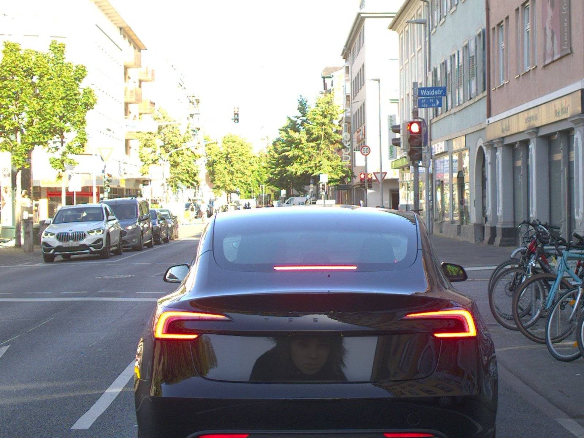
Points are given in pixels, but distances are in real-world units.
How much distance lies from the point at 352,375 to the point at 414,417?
34cm

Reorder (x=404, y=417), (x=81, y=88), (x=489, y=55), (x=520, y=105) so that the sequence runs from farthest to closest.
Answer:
(x=81, y=88) → (x=489, y=55) → (x=520, y=105) → (x=404, y=417)

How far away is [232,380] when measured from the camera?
577cm

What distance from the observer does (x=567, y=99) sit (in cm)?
2965

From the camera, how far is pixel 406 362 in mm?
5653

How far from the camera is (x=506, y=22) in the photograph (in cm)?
3835

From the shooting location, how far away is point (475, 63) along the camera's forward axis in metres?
44.9

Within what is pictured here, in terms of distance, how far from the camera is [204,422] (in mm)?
5778

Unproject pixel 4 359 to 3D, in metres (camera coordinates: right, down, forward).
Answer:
(-2.76, 1.34, 12.07)

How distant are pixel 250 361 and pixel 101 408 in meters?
3.61

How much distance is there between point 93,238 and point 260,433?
2924 cm

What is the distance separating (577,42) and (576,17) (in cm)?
56

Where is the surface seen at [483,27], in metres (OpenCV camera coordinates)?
(6.57, -6.54, 42.94)

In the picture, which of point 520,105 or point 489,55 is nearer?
point 520,105

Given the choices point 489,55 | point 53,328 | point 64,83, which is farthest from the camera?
point 64,83

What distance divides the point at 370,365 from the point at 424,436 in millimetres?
399

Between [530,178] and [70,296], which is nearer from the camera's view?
[70,296]

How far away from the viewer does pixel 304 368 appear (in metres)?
5.72

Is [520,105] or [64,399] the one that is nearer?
[64,399]

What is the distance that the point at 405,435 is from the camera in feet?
18.6

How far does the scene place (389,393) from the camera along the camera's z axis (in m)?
5.66

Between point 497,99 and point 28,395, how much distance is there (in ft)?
106

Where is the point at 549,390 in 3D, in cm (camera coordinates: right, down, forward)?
(202, 134, 981)
